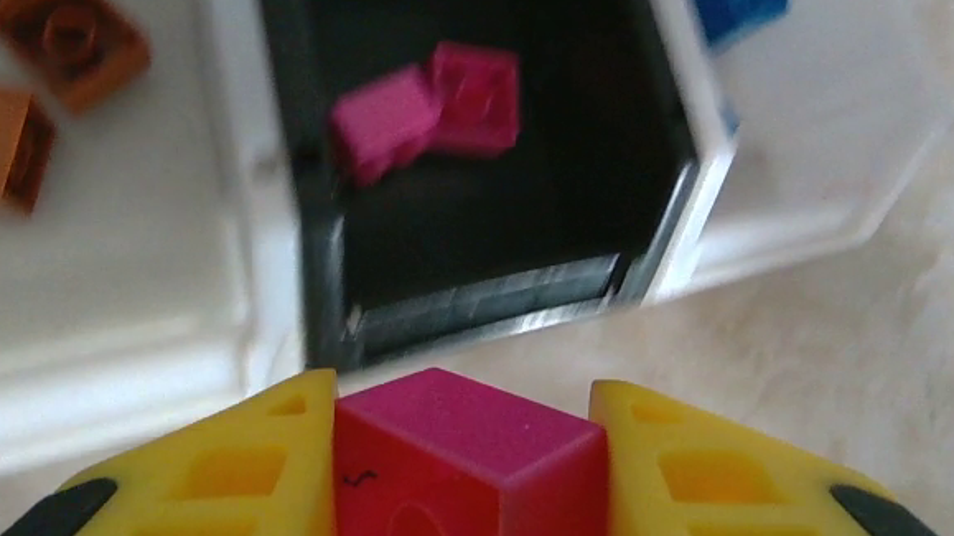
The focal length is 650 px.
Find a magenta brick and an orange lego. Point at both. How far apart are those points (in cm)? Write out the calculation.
Magenta brick: pixel (473, 78), depth ≈ 23.6 cm
Orange lego: pixel (2, 136), depth ≈ 17.2 cm
Difference in the image plane ≈ 13.0 cm
Depth difference = 23.6 − 17.2 = 6.4 cm
Straight-line distance = √(difference in the image plane² + depth difference²) = √(13.0² + 6.4²) = 14.5 cm
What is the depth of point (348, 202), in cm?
23.1
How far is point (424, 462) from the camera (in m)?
0.068
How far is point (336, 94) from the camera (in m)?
0.238
